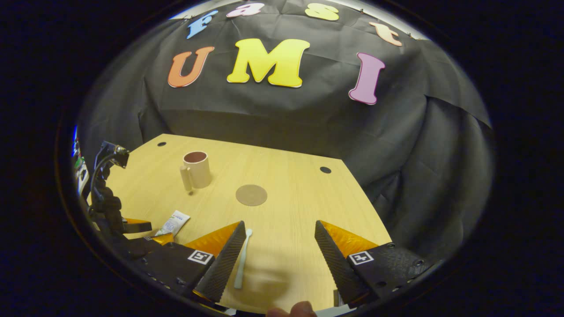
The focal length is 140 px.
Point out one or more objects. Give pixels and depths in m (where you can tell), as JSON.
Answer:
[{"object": "toothpaste", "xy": [173, 223], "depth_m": 0.232}, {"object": "toothbrush", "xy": [239, 274]}, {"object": "coaster", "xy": [251, 194], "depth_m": 0.396}, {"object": "cup", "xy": [196, 169], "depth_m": 0.334}]

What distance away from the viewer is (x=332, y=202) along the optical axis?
41.5cm

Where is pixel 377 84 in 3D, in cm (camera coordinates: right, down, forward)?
(44.6, -41.9, 45.5)

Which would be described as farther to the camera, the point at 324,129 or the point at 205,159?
the point at 324,129

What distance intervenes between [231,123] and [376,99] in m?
0.721

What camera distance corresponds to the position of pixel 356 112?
558 millimetres

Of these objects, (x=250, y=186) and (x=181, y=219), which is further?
(x=250, y=186)

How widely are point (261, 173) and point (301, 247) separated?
0.315 m

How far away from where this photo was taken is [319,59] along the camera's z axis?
449 millimetres

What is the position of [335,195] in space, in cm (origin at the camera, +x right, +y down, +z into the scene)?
(17.9, 12.6, 44.6)

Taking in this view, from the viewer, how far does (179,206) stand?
28.8cm

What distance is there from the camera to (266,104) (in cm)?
57.9

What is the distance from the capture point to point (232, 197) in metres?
0.369

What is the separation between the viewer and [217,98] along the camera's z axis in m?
0.564

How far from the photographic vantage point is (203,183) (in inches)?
14.62

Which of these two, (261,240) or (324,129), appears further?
(324,129)

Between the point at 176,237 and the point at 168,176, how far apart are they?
0.267m

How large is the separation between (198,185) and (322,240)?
384 mm
